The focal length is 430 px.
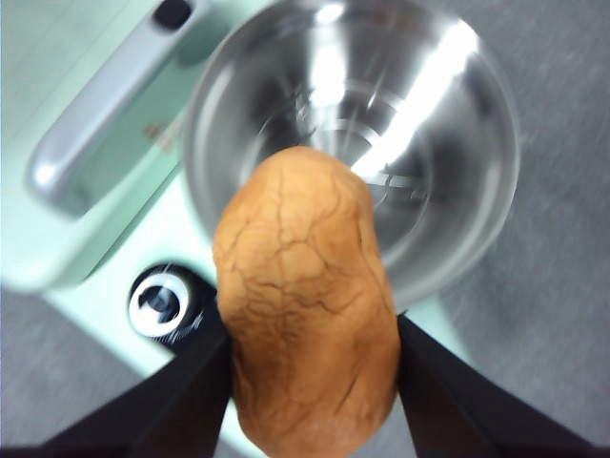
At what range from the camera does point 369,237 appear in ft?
0.36

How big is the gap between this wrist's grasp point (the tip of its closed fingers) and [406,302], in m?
0.08

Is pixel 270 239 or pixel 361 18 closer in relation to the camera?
pixel 270 239

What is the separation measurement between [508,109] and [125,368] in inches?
11.82

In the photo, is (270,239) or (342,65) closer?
(270,239)

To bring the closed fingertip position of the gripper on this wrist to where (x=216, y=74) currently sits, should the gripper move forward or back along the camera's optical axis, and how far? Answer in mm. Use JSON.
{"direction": "forward", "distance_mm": 69}

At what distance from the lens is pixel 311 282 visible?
4.05 inches

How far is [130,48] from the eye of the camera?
210mm

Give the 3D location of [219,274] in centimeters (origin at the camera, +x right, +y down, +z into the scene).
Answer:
(-2.4, 1.2, 10.9)

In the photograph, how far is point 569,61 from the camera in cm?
35.4

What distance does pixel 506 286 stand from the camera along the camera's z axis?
333 mm

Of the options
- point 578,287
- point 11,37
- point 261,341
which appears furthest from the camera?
point 578,287

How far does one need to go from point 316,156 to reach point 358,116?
135 millimetres

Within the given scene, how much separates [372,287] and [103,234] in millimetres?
201

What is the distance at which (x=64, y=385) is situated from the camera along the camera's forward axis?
1.028 ft

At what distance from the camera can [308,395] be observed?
9.9cm

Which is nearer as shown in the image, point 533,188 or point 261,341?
point 261,341

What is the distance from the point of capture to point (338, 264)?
0.10 metres

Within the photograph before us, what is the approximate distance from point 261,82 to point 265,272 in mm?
135

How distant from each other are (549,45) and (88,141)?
35.3 cm

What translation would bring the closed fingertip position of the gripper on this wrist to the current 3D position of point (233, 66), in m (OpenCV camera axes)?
(-0.037, -0.103, 0.073)

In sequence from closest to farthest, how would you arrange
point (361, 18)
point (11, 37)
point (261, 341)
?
point (261, 341), point (361, 18), point (11, 37)

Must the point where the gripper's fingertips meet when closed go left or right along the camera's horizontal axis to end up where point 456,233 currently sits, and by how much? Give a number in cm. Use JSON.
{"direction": "right", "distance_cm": 6.9}

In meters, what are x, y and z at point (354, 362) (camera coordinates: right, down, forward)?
(0.010, 0.031, 0.100)

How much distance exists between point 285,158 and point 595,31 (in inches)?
14.70

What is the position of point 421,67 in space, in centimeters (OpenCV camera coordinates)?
(5.3, -7.8, 21.0)

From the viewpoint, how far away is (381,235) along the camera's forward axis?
23.6 cm
